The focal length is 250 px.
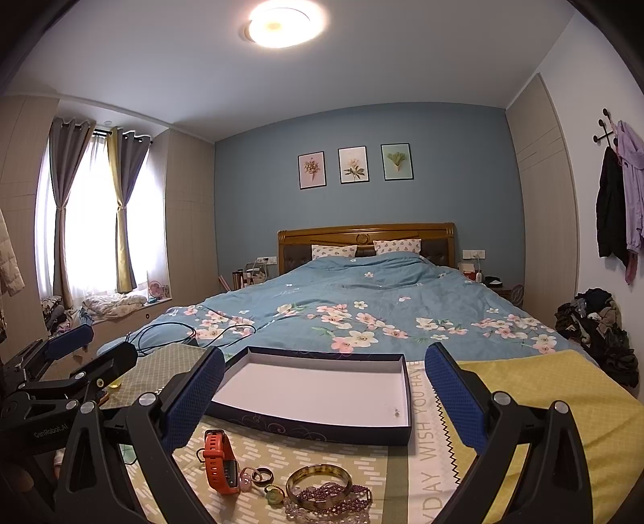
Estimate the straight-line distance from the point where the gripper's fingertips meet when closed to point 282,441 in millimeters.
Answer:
206

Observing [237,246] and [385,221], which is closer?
[385,221]

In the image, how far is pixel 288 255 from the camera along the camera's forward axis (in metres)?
2.60

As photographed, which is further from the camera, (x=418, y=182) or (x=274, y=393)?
(x=418, y=182)

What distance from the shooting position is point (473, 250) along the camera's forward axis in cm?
215.2

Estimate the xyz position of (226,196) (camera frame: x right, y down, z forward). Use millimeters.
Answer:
(-1230, -1051, 2845)

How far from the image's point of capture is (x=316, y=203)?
8.329 feet

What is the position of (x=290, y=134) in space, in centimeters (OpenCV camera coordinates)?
(-38.2, -167.7, 249.6)

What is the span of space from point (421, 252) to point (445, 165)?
96.0cm

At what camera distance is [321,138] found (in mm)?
2409

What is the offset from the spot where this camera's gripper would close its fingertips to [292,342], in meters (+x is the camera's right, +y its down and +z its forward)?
(-0.090, 0.141, 0.552)

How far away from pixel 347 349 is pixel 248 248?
2.48 m

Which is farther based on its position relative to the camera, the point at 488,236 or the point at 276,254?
the point at 276,254

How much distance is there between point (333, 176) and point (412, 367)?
7.842 feet

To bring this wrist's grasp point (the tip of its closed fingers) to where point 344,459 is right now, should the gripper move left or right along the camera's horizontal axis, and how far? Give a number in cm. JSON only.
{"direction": "right", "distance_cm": 2.2}

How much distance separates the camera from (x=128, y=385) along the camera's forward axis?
12.61 inches

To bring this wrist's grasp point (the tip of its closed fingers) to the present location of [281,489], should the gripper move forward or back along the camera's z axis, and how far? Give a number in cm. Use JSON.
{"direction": "forward", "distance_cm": 4.6}

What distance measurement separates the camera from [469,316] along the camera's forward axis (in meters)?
0.89

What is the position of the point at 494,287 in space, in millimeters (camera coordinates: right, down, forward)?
(1636, 81, 1963)

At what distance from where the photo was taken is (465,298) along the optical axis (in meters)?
1.10

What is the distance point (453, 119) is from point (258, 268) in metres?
2.80

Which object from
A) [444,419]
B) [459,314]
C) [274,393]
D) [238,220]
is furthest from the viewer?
[238,220]

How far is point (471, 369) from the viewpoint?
0.35 meters

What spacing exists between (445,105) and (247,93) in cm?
207.6

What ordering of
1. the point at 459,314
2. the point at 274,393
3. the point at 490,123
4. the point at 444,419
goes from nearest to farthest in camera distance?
the point at 444,419 → the point at 274,393 → the point at 459,314 → the point at 490,123

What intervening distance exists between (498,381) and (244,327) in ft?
3.03

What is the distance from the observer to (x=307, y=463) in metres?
0.21
